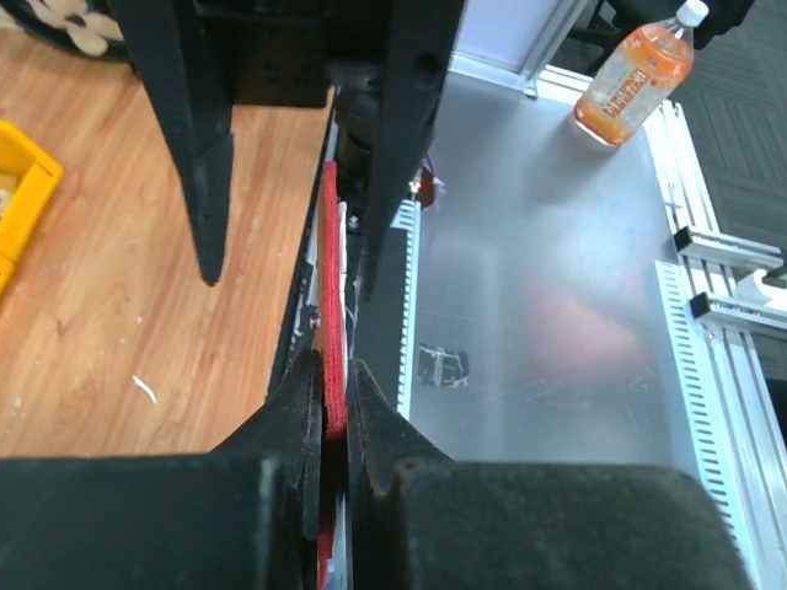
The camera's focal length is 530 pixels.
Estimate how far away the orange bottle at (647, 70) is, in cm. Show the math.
True span: about 9.3 cm
Endpoints: (619, 45), (670, 91)
Span in pixels = sqrt((670 - 619)^2 + (91 - 45)^2) = 69 px
Distance = focal length * true span / span in pixels = 530 * 9.3 / 69 = 71.4 cm
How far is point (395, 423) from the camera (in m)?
0.096
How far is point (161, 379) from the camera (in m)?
0.497
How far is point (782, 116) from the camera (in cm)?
258.8
